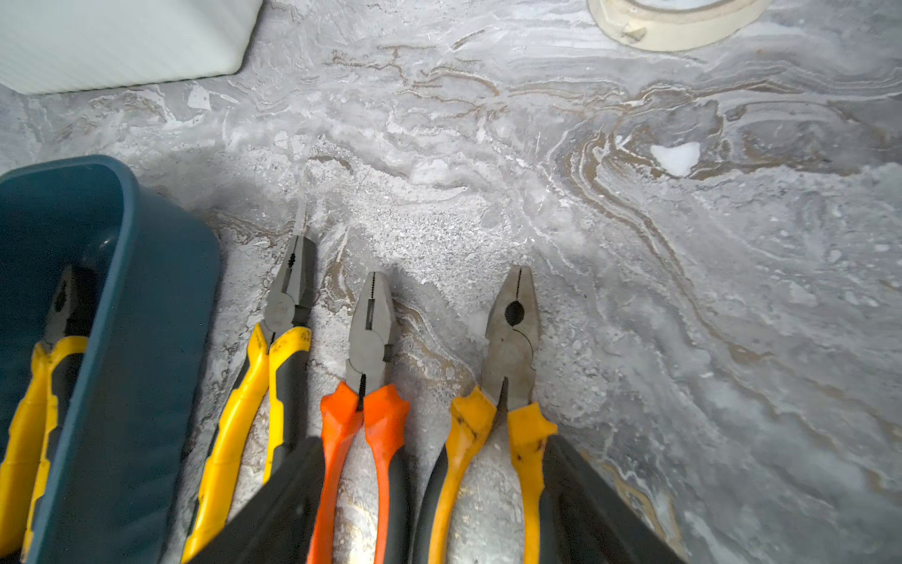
<question>Distance of the yellow pliers at pixel <274, 369> from the gripper fingertips? Use cm. A rough figure will do.</question>
<answer>12 cm</answer>
